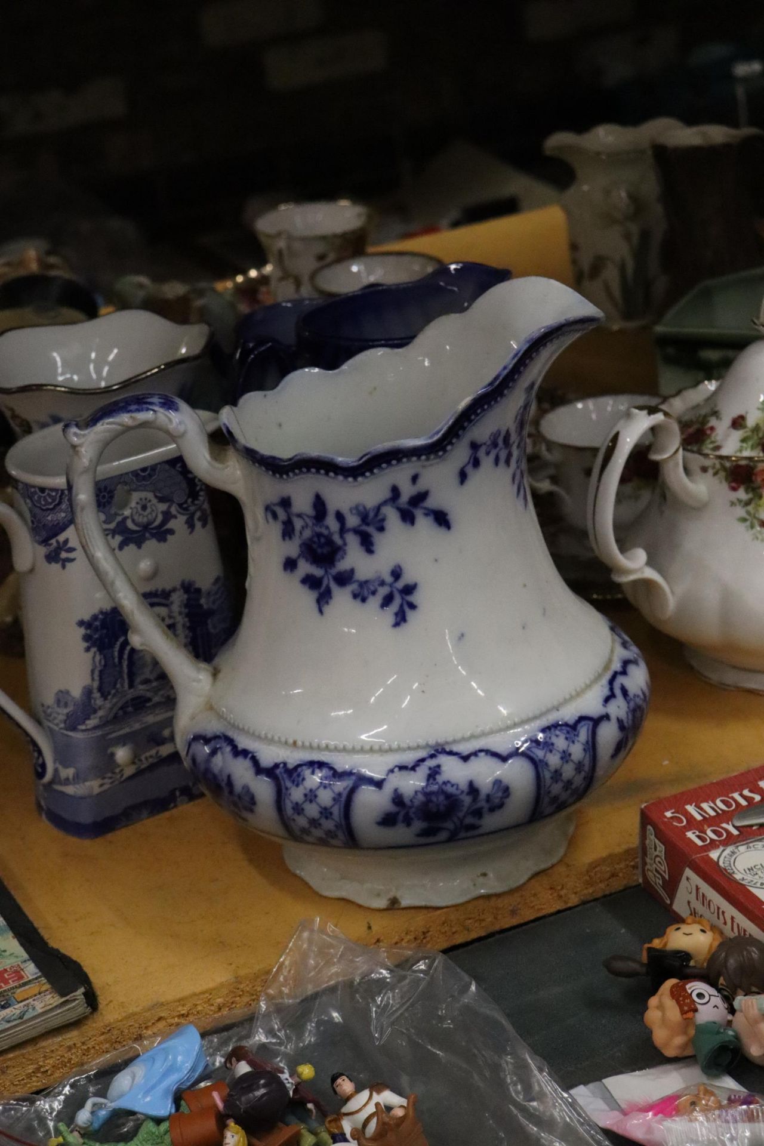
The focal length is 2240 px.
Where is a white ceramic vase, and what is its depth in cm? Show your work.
Position in the image: (615, 216)
Opposite edges: (606, 125), (627, 324)
Span in pixels = √((627 − 606)² + (324 − 125)²) = 200 px
Real span ≈ 14.6 cm
Distance from the camera = focal length × real span ÷ span in pixels = 2240 × 14.6 ÷ 200 = 163.5 cm
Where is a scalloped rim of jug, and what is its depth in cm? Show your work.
Position in the image: (423, 441)
Opposite edges: (261, 469), (601, 314)
Span in pixels = √((601 − 261)² + (469 − 314)²) = 374 px
Real span ≈ 17.3 cm
Distance from the camera = focal length × real span ÷ span in pixels = 2240 × 17.3 ÷ 374 = 103.6 cm
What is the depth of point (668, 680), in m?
1.30
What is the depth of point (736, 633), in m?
1.22
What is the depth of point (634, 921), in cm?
111.8
